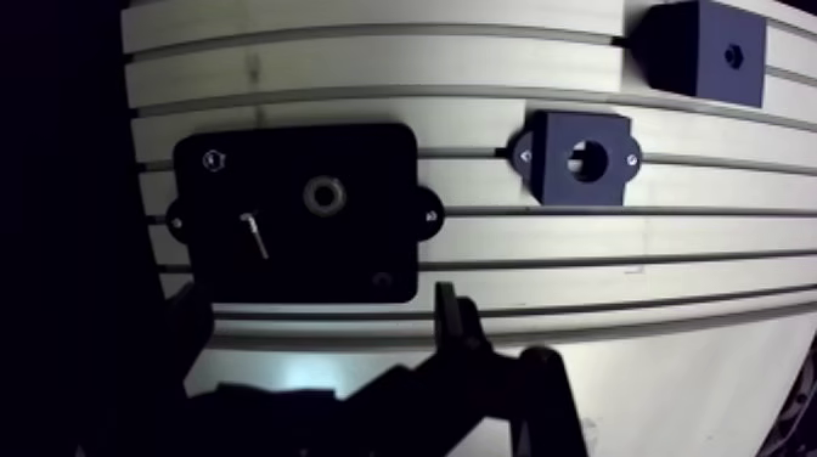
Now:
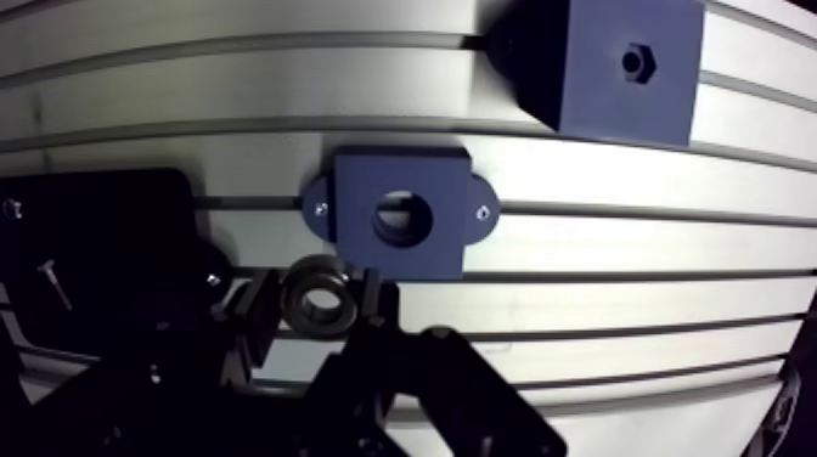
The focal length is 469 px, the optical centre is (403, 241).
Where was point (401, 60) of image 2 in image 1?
[577, 50]
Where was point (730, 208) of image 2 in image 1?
[779, 161]
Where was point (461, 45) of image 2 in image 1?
[611, 43]
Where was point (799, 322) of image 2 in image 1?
out of view
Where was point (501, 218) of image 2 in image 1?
[641, 164]
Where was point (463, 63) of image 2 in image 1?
[616, 55]
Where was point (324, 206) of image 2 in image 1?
[528, 154]
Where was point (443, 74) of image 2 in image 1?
[603, 62]
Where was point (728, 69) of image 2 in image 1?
[775, 62]
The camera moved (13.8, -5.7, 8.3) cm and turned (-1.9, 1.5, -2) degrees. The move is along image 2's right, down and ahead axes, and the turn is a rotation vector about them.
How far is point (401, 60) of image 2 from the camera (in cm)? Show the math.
Match in image 1: (577, 50)
Lens distortion: too large to triangulate
Estimated depth ≈ 24.9 cm
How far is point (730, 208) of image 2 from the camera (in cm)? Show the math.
Match in image 1: (779, 161)
Lens distortion: too large to triangulate
Estimated depth ≈ 28.8 cm
